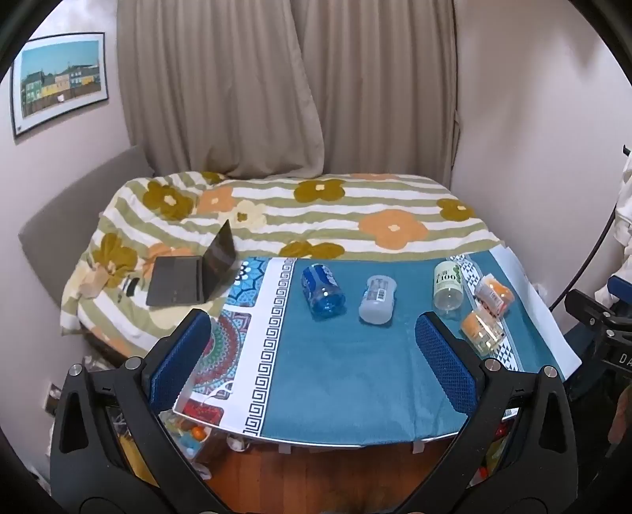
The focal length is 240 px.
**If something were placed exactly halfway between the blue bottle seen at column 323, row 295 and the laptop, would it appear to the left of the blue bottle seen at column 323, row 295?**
yes

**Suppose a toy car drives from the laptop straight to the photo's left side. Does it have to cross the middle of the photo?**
no

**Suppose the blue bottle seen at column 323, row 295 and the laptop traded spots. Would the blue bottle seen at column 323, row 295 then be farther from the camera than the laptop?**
yes

